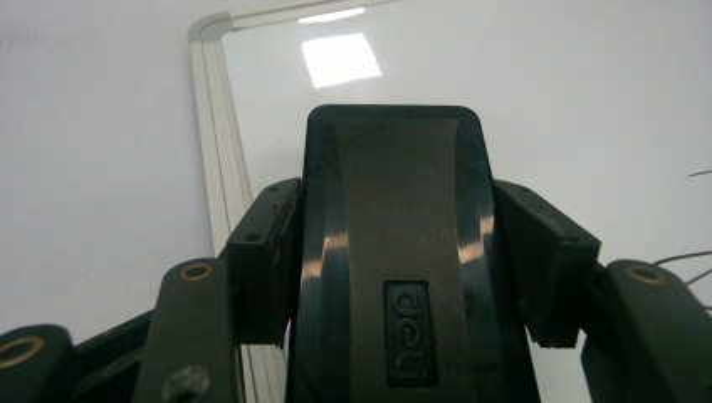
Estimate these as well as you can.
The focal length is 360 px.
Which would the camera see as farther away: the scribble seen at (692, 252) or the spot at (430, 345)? The scribble seen at (692, 252) is the farther one.
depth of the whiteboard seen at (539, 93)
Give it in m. About 0.185 meters from the camera.
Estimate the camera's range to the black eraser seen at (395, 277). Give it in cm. 7.8 centimeters, roughly.
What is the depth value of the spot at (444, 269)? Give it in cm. Somewhere near 7.9 centimeters.
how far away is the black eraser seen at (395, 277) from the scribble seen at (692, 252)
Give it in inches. 5.2 inches
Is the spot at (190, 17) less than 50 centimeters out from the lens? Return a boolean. True
